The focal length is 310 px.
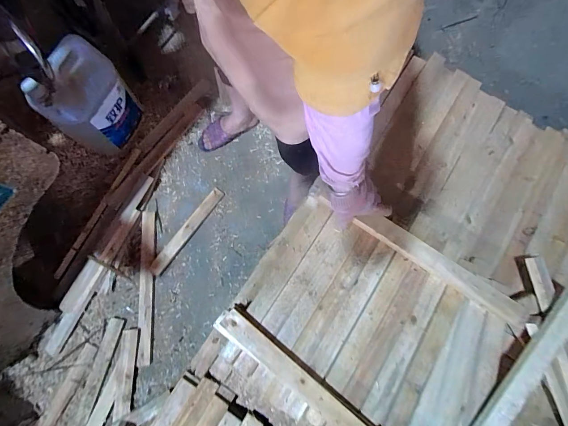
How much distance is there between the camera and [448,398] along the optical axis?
0.637 metres

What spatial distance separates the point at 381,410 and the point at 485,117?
0.775 metres

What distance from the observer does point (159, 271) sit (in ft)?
3.315

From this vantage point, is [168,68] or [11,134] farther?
[168,68]

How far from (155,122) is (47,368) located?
84.8 centimetres

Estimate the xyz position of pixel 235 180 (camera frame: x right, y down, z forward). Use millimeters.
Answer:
(-174, -117, 1097)

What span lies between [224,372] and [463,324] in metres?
0.536

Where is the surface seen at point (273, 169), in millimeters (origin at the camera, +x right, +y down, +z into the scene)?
(-39, -155, 1097)

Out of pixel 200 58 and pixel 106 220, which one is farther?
pixel 200 58

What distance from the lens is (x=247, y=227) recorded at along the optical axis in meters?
1.054

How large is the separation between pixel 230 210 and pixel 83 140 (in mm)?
531

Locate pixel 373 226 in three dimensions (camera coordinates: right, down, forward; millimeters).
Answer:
(196, 29, 679)

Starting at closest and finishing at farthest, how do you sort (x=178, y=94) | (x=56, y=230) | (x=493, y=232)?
(x=493, y=232), (x=56, y=230), (x=178, y=94)

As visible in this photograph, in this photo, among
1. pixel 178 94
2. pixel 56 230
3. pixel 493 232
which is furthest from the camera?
pixel 178 94

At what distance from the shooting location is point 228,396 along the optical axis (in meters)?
0.690

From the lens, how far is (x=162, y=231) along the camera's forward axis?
1.043 m

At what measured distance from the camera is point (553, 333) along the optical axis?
597 mm

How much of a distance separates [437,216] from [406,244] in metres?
0.150

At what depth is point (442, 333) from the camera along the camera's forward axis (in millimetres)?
668

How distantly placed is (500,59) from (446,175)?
1.232 meters

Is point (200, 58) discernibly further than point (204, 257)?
Yes

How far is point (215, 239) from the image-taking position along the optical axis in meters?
1.039

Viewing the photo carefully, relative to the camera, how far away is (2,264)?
2.203 feet
